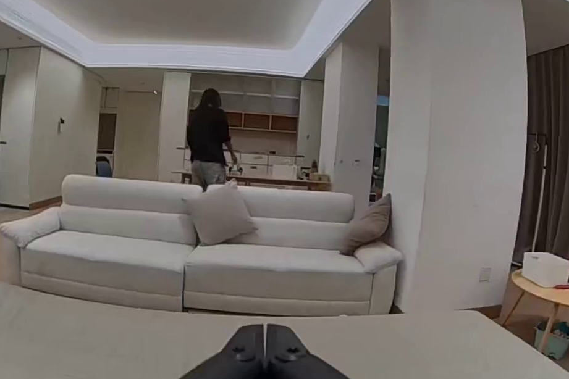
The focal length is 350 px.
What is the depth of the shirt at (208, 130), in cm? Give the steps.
Physical size ≈ 56.2 cm
Edges: (208, 107), (208, 162)
Size in the image = 162 - 107 = 55 px
Depth = focal length × physical size / size in the image = 350 × 56.2 / 55 = 357.6 cm
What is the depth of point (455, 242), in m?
1.936
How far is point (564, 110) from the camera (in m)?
2.652
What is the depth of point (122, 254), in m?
2.085
